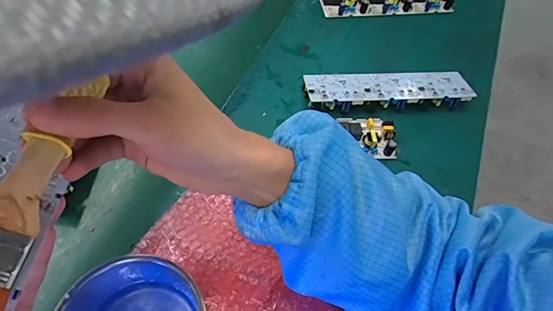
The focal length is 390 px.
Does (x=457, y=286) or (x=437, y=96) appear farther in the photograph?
(x=437, y=96)

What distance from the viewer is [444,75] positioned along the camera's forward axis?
0.583m

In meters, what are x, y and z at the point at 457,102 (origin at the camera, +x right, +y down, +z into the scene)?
(0.262, -0.077, 0.559)

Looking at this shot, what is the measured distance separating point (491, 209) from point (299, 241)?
0.786 feet

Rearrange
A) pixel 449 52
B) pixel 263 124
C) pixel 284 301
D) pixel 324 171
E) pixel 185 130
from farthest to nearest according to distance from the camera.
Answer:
pixel 449 52, pixel 263 124, pixel 284 301, pixel 324 171, pixel 185 130

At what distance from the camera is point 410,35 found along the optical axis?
0.776m

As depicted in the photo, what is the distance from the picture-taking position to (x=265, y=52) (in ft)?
1.966

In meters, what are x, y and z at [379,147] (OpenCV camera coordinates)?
(0.138, -0.010, 0.514)

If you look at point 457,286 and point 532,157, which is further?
point 532,157

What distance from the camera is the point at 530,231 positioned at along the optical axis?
11.97 inches

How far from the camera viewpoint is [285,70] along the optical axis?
57.8cm

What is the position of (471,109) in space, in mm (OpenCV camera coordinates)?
(284, -67, 561)

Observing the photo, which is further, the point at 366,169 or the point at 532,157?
the point at 532,157

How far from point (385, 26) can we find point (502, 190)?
0.989m

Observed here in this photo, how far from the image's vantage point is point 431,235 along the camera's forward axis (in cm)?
33.3

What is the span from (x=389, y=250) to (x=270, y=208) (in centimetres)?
10.4

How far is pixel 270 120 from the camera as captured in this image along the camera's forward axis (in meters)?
0.531

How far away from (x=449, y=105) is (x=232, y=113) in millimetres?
315

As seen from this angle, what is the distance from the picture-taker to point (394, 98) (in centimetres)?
54.2

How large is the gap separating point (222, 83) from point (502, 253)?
421 millimetres

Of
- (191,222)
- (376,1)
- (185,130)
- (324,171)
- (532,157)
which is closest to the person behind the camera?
(185,130)

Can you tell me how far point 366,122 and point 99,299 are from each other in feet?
1.237

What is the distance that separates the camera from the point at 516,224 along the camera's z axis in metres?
0.323
